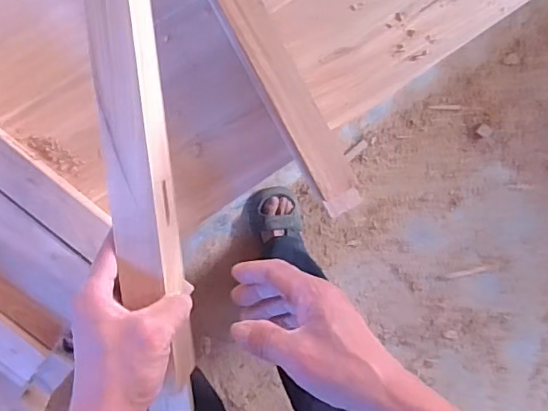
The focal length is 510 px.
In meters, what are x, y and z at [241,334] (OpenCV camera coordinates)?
(-0.028, 0.098, 0.407)

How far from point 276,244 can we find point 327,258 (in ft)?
0.59

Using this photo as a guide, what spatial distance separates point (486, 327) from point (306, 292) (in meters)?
1.08

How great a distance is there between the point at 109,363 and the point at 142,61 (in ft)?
0.73

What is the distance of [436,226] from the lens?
1.28 metres

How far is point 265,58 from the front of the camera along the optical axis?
1.572ft

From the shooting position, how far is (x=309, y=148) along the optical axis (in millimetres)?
507

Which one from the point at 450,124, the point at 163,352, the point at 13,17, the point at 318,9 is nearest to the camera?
the point at 163,352

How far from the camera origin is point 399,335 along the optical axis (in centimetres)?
131.8

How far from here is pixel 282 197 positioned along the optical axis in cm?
111.7

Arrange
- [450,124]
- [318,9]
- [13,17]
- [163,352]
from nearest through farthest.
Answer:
[163,352]
[13,17]
[318,9]
[450,124]

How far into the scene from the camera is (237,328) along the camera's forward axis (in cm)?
40.8

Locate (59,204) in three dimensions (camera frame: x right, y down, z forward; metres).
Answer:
(-0.205, -0.001, 0.466)

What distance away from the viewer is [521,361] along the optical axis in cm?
138.4

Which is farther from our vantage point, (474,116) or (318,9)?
(474,116)

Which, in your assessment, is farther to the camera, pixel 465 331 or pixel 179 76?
pixel 465 331

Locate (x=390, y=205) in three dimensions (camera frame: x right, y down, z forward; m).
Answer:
(0.269, -0.005, 1.245)

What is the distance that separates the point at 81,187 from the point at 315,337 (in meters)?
0.29

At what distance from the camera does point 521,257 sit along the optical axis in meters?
1.33

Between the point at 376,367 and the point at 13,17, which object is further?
the point at 13,17

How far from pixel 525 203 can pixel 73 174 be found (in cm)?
113.1

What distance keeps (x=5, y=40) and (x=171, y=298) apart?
1.062ft

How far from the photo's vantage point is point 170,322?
0.37 m
